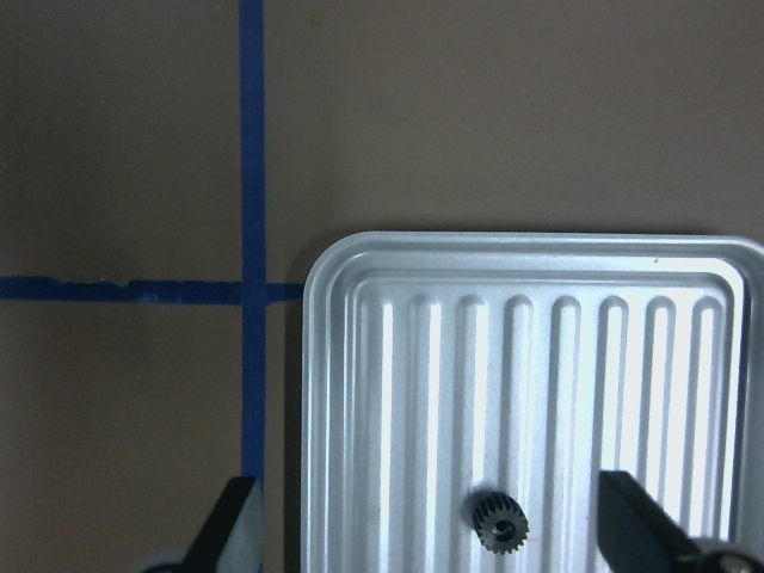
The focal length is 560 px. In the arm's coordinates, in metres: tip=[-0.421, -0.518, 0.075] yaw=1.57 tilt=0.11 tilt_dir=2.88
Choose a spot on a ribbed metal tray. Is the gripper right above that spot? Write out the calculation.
Ribbed metal tray: at (524, 273)
Going straight down, the gripper lands at: (407, 420)
Gap right in the image ≈ 0.050 m
Gap up in the image ≈ 0.061 m
Image right, in the arm's axes = (cos(yaw), sin(yaw)) = (cos(1.57), sin(1.57)) = (0.001, 1.000)
Image up, in the arm's axes = (-sin(yaw), cos(yaw)) = (-1.000, 0.001)
Move = gap right · image right + gap up · image up = 0.050 · (0.001, 1.000) + 0.061 · (-1.000, 0.001) = (-0.061, 0.050) m
Target = tip + move = (-0.421, -0.518) + (-0.061, 0.050) = (-0.482, -0.468) m
Length of the move = √((-0.061)² + 0.050²) = 0.079 m
Lined up (within 0.02 m)? 0.079 ≥ 0.02, so no
